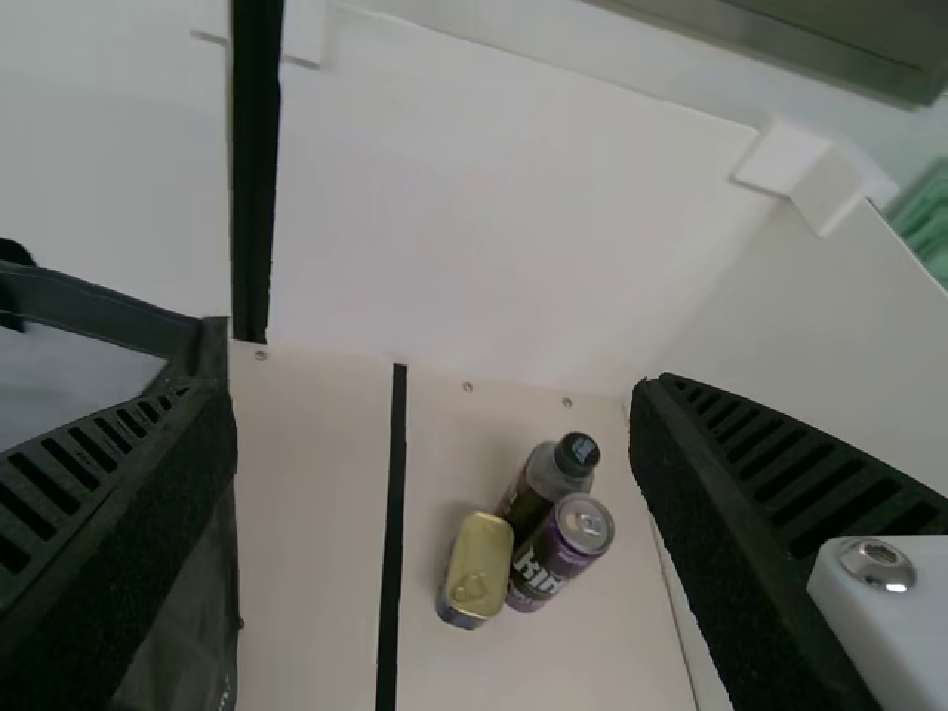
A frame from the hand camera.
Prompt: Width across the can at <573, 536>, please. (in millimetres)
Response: Something like 51 millimetres.

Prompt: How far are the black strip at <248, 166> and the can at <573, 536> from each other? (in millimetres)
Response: Estimated: 434 millimetres.

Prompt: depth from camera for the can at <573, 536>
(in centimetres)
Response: It's 48.5 centimetres away.

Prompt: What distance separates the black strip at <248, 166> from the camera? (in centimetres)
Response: The black strip at <248, 166> sits about 52.3 centimetres away.

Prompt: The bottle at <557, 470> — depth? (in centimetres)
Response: Estimated at 53.6 centimetres.

